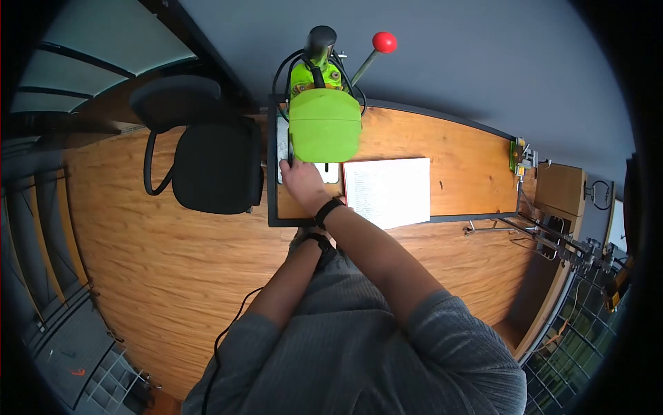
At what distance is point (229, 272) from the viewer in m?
1.61

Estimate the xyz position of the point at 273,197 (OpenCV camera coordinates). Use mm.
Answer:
(-132, -29, 618)

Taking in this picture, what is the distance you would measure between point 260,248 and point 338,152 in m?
1.47

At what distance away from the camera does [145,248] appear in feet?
4.64

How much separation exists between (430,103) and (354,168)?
369 millimetres

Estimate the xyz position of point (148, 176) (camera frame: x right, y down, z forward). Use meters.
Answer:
(-0.784, -0.145, 0.742)

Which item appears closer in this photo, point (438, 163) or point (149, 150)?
point (438, 163)

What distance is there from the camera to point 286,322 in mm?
334

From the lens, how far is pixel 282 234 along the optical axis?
154.3cm

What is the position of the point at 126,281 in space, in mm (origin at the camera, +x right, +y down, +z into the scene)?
(-1956, 756, 1392)

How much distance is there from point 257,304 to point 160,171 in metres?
1.64

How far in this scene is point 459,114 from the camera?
1.979 ft

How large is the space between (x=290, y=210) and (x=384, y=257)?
35.6cm

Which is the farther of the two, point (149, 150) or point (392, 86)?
point (149, 150)

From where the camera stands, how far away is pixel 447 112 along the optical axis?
60.3 centimetres

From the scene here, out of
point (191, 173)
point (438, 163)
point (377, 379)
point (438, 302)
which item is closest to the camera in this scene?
point (377, 379)

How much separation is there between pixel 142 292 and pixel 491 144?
2926mm

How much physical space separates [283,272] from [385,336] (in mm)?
235

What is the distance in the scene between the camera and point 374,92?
0.57 meters

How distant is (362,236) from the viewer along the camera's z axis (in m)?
0.36

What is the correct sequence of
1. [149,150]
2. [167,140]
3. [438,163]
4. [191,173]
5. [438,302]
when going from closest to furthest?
[438,302]
[438,163]
[149,150]
[191,173]
[167,140]

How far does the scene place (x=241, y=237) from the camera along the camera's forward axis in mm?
1516

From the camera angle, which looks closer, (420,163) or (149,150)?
(420,163)
